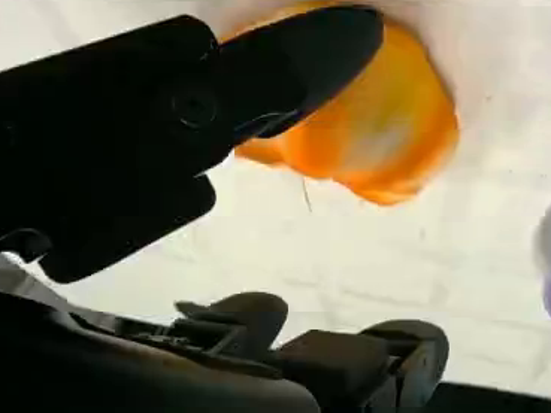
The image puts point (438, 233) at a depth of 321 mm.
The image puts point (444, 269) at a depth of 355 mm.
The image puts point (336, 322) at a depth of 493 mm.
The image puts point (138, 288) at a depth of 574 mm.
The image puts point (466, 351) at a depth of 465 mm.
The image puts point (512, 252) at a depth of 316 mm.
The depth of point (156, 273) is 519 mm.
